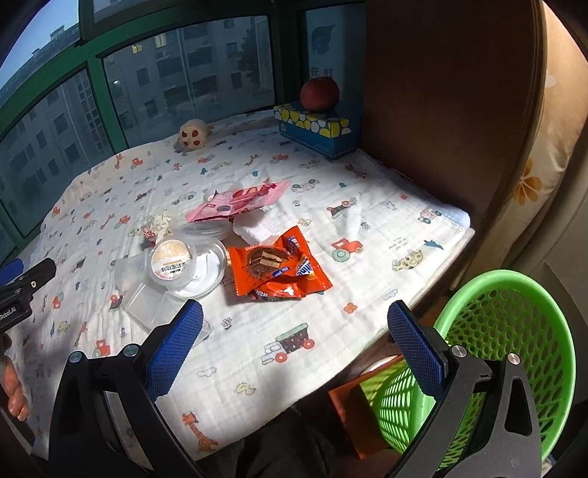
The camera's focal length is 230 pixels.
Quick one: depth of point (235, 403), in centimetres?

17.0cm

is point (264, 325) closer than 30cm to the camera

yep

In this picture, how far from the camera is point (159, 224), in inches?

11.8in

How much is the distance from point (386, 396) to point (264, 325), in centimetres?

21.4cm

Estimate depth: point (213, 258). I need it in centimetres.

29.9cm

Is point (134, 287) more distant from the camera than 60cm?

nope

